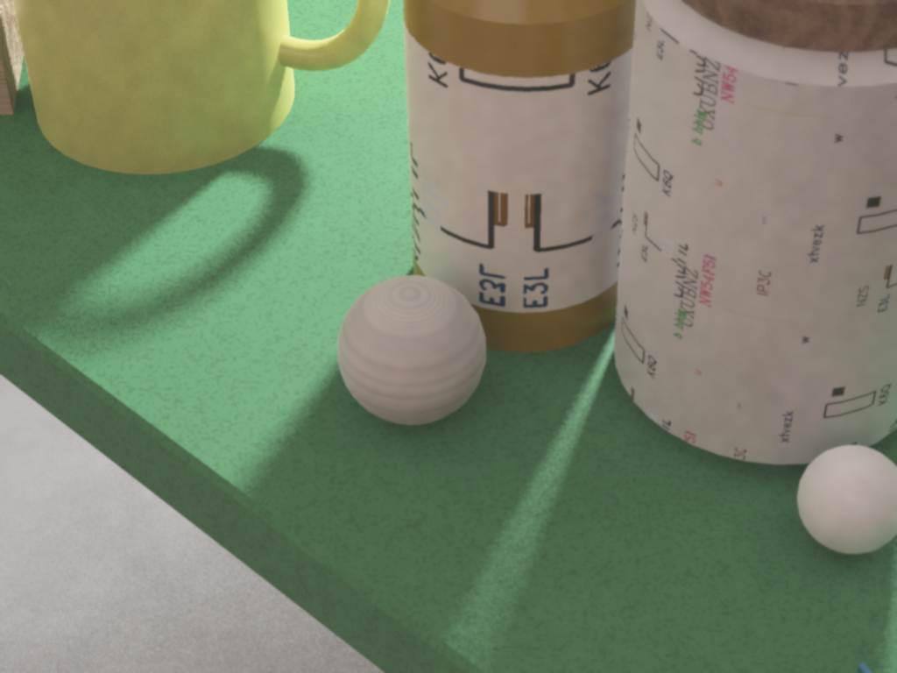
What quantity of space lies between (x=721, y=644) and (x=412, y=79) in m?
0.17

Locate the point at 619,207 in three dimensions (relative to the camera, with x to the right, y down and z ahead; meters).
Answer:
(0.047, -0.035, 0.468)

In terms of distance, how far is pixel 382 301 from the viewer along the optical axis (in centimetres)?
44.6

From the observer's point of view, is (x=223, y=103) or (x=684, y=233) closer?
(x=684, y=233)

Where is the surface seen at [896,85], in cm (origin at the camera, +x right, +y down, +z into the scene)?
(9.6, -5.4, 36.9)

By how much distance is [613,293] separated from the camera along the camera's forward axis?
489 mm

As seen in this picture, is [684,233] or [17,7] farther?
[17,7]

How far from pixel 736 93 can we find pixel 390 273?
0.16 m

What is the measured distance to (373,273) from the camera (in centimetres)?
51.5

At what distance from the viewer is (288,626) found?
155.6cm

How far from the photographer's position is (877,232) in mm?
396

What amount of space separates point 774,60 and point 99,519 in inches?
53.91

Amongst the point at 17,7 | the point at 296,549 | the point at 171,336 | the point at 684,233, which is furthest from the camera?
the point at 17,7

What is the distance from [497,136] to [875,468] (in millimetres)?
125

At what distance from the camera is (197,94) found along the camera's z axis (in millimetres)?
538

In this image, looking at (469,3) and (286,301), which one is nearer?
(469,3)

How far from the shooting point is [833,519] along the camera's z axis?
16.33 inches

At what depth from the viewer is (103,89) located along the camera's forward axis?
21.02 inches

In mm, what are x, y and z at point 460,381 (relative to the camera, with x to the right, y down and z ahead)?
(3, 12, 447)

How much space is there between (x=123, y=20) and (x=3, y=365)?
110mm

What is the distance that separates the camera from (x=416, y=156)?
46.6 cm

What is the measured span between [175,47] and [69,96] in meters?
0.04

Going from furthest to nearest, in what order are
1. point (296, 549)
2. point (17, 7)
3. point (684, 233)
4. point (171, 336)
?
point (17, 7) → point (171, 336) → point (296, 549) → point (684, 233)
